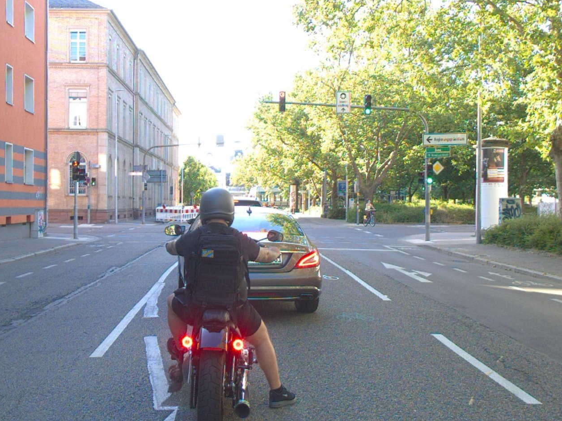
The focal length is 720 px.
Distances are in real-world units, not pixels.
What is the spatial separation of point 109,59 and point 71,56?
9.55ft

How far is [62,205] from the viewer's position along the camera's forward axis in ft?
156

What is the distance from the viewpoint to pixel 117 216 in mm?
48188

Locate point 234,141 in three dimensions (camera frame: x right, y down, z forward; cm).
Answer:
(-335, -471, 5164)

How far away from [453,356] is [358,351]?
97 cm

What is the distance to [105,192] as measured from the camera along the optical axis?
4770 centimetres

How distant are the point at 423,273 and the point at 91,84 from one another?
119ft

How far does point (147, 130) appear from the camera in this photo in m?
66.6

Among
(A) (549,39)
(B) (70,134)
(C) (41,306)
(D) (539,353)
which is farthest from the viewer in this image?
(B) (70,134)

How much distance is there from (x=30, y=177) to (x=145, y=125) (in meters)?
37.4

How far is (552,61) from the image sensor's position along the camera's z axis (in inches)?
773

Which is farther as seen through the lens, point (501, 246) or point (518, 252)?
point (501, 246)

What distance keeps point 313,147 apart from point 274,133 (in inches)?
316

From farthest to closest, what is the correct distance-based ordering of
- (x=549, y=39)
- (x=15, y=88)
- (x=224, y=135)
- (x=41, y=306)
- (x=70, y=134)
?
(x=224, y=135) > (x=70, y=134) > (x=15, y=88) > (x=549, y=39) > (x=41, y=306)

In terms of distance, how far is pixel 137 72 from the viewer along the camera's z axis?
60013 millimetres

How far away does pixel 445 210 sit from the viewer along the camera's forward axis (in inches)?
2073

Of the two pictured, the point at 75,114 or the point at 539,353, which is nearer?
the point at 539,353

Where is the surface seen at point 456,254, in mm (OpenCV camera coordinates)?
(5628, 1341, 23494)

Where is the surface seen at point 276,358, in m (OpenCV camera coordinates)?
(-0.03, 1.05, 5.37)

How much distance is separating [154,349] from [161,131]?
7170 cm

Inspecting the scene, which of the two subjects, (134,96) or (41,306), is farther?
(134,96)

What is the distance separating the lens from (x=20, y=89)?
89.2 ft

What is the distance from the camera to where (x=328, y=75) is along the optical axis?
52720 mm
